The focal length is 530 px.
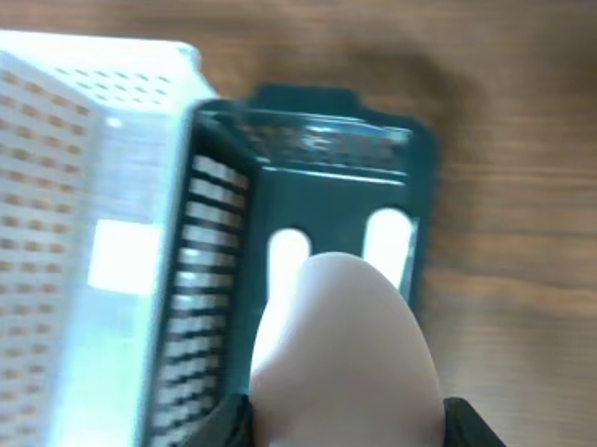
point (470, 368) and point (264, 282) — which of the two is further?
point (264, 282)

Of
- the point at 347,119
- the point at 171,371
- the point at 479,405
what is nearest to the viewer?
the point at 347,119

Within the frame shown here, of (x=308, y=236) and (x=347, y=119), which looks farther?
(x=308, y=236)

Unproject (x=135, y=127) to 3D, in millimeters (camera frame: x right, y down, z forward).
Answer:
(-109, -65, 371)

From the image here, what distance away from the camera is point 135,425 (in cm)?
25.3

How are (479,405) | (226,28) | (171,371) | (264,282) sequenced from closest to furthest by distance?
(171,371)
(479,405)
(264,282)
(226,28)

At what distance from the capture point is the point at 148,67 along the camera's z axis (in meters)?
0.292

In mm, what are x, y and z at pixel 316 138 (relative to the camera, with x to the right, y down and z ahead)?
(10, -44, 280)

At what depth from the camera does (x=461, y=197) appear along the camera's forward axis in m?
0.316

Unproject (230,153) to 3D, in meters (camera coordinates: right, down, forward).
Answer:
(-0.037, -0.039, 0.303)

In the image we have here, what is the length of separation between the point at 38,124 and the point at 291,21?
0.169m

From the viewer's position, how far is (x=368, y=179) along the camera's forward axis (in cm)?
32.4

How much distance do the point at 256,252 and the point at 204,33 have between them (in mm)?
158

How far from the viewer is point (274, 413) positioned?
3.76 inches

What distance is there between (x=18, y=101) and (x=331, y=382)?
283mm

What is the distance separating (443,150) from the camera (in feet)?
1.058

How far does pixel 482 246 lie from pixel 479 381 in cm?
8.0

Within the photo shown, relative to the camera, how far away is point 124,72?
0.306m

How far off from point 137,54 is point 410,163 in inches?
5.91

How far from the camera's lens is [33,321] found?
0.339m

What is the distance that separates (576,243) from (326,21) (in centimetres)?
21.1

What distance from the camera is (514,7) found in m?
0.321

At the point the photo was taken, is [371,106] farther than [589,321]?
Yes
